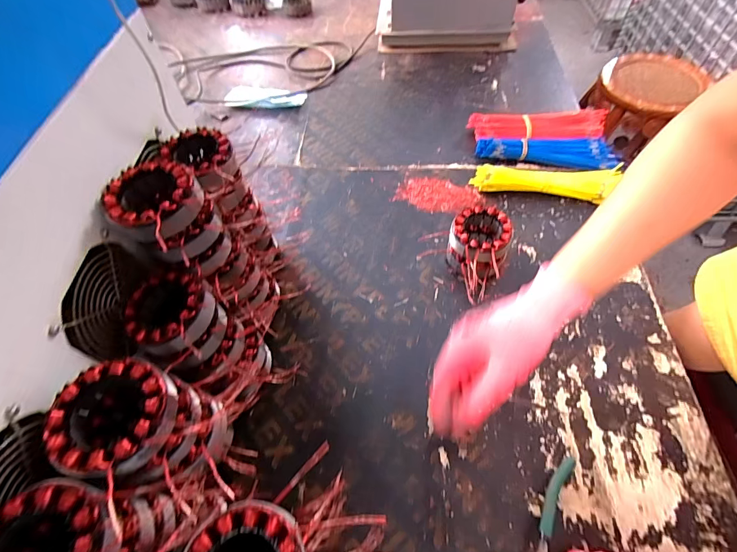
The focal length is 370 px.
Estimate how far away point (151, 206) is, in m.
0.364
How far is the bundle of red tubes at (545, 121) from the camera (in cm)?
75.0
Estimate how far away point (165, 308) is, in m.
0.381
